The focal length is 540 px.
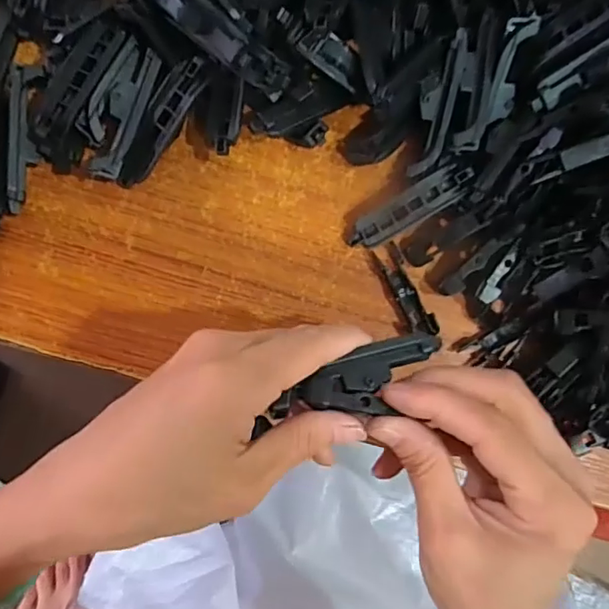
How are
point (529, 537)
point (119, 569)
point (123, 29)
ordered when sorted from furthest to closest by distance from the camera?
1. point (119, 569)
2. point (123, 29)
3. point (529, 537)

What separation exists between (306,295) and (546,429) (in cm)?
13.5

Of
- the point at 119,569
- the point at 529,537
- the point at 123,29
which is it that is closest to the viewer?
the point at 529,537

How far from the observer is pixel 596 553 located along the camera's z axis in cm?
92.9

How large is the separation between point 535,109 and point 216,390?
21.4 cm

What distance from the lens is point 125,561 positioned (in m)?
0.396

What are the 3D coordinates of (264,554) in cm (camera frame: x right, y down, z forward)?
(-3.6, 22.2, 47.6)

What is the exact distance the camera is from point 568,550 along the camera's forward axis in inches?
7.22

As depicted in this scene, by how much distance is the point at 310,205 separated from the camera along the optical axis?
11.52 inches

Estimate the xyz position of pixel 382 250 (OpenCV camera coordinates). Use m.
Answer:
(0.043, -0.029, 0.292)

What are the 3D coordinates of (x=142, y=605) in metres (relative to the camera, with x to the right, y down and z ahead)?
(-0.114, 0.213, 0.378)

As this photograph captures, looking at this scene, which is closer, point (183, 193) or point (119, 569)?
point (183, 193)

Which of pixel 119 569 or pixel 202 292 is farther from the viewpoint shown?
pixel 119 569

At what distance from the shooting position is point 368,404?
211 mm

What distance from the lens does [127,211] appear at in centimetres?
28.0

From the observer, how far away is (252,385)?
0.180 meters

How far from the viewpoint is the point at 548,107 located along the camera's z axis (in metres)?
0.267

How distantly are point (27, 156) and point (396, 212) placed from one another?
0.619 feet

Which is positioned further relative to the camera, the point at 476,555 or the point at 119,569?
the point at 119,569

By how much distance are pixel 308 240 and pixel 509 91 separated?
0.130 metres

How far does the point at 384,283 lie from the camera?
0.292 meters

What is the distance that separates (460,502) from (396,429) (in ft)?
0.116

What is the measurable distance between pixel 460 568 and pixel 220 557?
0.263 m
